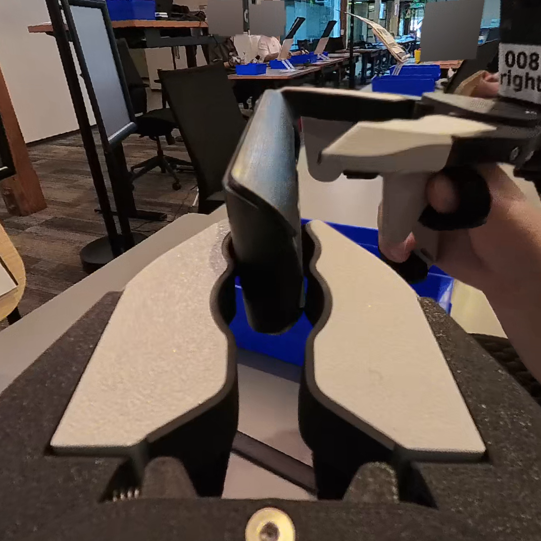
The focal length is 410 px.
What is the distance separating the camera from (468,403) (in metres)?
0.07

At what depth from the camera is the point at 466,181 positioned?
0.604 ft

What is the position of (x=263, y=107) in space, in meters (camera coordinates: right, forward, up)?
(-0.002, 0.155, 0.064)

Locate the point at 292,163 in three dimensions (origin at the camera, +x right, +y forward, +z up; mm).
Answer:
(7, 125, 34)

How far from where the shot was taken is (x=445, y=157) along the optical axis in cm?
16.9

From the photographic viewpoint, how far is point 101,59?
902 millimetres

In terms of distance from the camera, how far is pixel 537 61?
0.21m

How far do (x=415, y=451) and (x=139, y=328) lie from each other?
56 mm

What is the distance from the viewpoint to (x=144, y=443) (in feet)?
0.21

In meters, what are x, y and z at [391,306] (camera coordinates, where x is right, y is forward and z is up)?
(0.028, 0.092, -0.008)

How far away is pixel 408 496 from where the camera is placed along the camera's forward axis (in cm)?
6.5

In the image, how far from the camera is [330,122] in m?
0.25

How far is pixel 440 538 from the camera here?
51 mm
